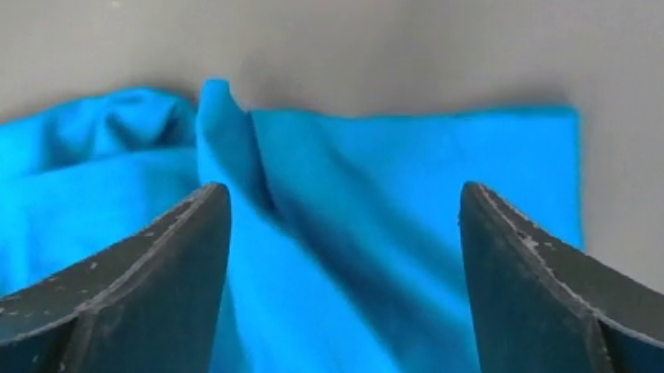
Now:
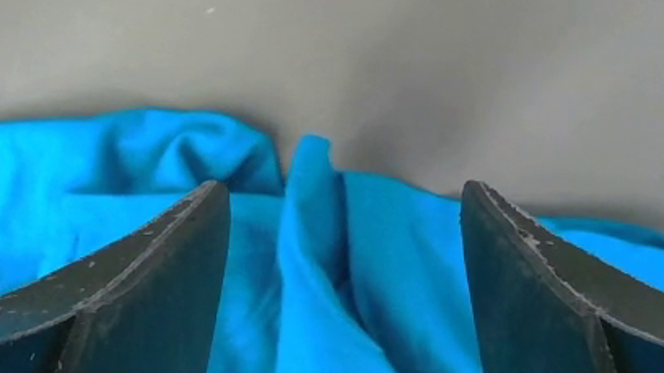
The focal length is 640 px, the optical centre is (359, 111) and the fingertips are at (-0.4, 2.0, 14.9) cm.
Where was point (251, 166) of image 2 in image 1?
[178, 129]
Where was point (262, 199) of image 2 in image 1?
[189, 151]
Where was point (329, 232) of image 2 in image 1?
[244, 160]
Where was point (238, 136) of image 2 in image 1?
[156, 101]
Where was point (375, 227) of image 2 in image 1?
[287, 149]
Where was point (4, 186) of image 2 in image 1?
out of view
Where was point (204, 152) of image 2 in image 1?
[128, 120]
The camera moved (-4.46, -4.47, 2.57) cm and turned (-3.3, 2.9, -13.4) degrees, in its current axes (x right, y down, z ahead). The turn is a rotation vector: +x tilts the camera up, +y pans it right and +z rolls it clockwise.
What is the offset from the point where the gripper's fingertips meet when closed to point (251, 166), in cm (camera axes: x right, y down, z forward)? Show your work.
In image 1: (178, 129)
Lens distortion: small
Without the rotation = (178, 129) rotated by (3.3, -2.9, 13.4) degrees = (147, 45)
Parallax in y = 45 − 166 = -121 px
Pixels from centre = 45 − 111 = -66 px
Depth = (focal length × move down − pixels from centre × move ahead) ÷ parallax = (640 × (-4.47) − (-66) × 2.57) ÷ (-121) = (-2860.8 − (-169.62)) ÷ (-121) = -2691.18 ÷ (-121) = 22.2 cm
Right of the camera = (x − centre x) × depth ÷ focal length = (251 − 359) × 22.2 ÷ 640 = -3.7 cm
Down from the camera = (y − centre y) × depth ÷ focal length = (166 − 111) × 22.2 ÷ 640 = 1.9 cm
Offset = (right, down, depth) − fingertips = (-3.7, 1.9, 22.2) − (-0.4, 2.0, 14.9) = (-3.3, -0.1, 7.3) cm
Is that point where the fingertips would close? no
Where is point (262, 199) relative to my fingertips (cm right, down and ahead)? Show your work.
In image 1: (189, 151)
Lens distortion: small
Without the rotation = (189, 151) rotated by (3.3, -2.9, 13.4) degrees = (154, 70)
Parallax in y = 70 − 199 = -129 px
Pixels from centre = 70 − 111 = -41 px
Depth = (focal length × move down − pixels from centre × move ahead) ÷ parallax = (640 × (-4.47) − (-41) × 2.57) ÷ (-129) = (-2860.8 − (-105.37)) ÷ (-129) = -2755.43 ÷ (-129) = 21.4 cm
Right of the camera = (x − centre x) × depth ÷ focal length = (262 − 359) × 21.4 ÷ 640 = -3.2 cm
Down from the camera = (y − centre y) × depth ÷ focal length = (199 − 111) × 21.4 ÷ 640 = 2.9 cm
Offset = (right, down, depth) − fingertips = (-3.2, 2.9, 21.4) − (-0.4, 2.0, 14.9) = (-2.8, 0.9, 6.5) cm
Is that point where the fingertips would close? no
